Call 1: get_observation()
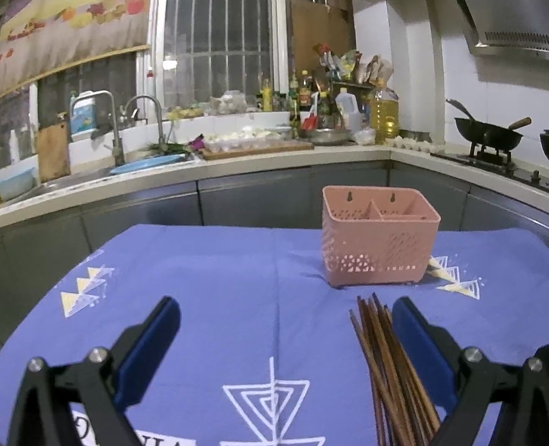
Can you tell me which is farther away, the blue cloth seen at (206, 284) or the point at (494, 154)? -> point at (494, 154)
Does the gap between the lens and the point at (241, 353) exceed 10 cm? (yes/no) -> Yes.
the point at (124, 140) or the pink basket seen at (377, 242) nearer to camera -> pink basket seen at (377, 242)
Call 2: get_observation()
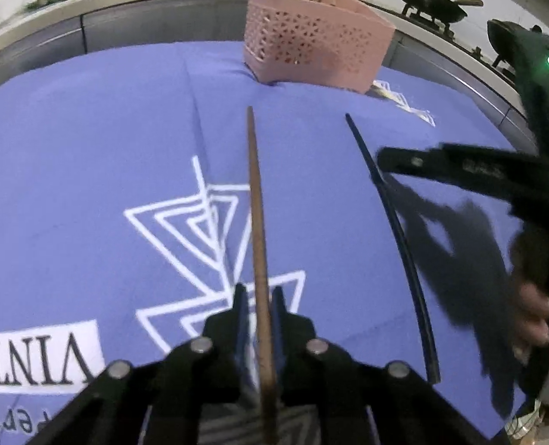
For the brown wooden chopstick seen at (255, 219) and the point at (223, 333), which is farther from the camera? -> brown wooden chopstick seen at (255, 219)
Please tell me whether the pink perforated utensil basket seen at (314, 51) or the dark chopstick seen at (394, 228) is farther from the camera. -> pink perforated utensil basket
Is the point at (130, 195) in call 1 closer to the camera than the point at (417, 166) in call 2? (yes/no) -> No.
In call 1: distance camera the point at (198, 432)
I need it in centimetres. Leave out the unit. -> 16.6
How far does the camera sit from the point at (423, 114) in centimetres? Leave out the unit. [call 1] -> 115.9
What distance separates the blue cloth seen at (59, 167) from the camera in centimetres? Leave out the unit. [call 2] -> 14.7
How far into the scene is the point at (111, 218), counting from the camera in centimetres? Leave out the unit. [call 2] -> 13.5
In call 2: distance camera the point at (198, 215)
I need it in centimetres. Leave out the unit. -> 14.9
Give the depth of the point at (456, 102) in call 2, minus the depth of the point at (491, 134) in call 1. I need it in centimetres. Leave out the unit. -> -18.5
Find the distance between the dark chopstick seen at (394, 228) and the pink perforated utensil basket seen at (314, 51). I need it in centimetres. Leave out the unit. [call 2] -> 20.4
